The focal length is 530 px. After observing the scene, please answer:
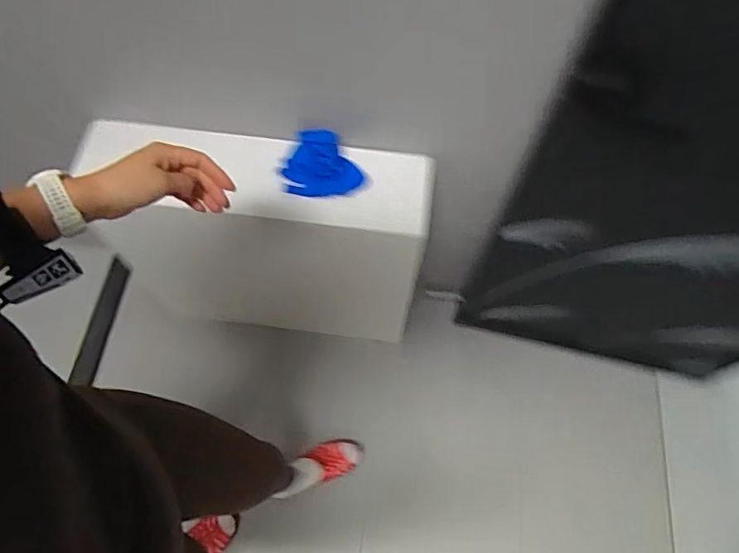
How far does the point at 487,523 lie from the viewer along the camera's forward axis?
1.341 metres

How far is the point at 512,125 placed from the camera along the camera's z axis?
2.678ft

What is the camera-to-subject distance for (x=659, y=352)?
54.46 inches

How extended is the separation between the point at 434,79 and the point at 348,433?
105.1 cm

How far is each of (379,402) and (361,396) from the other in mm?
53

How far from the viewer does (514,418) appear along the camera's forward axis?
1460 millimetres

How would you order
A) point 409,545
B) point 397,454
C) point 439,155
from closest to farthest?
point 439,155
point 409,545
point 397,454

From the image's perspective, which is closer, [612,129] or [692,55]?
[692,55]

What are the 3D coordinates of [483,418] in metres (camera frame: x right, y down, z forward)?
(0.316, 0.394, 1.482)

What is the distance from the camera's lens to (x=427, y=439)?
1.490 meters

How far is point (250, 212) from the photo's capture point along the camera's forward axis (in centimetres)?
96.9

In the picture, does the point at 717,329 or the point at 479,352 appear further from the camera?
the point at 479,352

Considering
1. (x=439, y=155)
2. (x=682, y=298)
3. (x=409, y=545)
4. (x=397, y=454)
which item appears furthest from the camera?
(x=397, y=454)

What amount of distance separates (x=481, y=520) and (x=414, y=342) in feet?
1.622

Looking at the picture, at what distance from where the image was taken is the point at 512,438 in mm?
1446

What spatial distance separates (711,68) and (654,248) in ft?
1.352

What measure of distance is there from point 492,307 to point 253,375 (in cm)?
69.0

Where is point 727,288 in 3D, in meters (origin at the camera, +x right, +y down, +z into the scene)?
(0.728, 0.024, 1.085)

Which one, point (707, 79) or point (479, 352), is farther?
point (479, 352)

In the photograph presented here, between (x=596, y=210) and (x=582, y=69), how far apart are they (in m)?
0.312

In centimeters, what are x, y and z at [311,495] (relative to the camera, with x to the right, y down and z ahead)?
(-15.3, 58.4, 142.2)

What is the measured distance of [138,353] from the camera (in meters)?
1.402

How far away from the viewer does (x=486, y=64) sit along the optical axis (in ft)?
2.305
